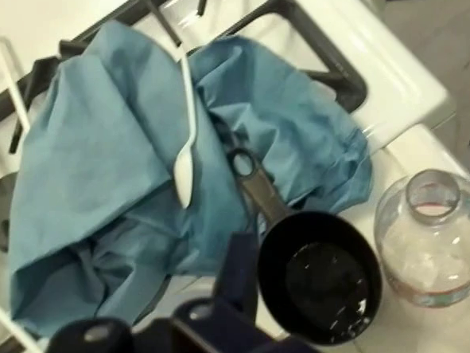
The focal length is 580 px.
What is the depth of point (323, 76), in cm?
50.9
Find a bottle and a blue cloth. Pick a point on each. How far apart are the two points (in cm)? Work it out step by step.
Bottle: pixel (433, 214), depth ≈ 27.3 cm
Blue cloth: pixel (107, 236), depth ≈ 45.1 cm
Gap in the image plane ≈ 21.5 cm
Depth gap = 45.1 - 27.3 = 17.8 cm
Distance = √(gap in the image plane² + depth gap²) = √(21.5² + 17.8²) = 27.9 cm
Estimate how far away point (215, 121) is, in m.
0.496
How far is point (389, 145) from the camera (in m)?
0.497
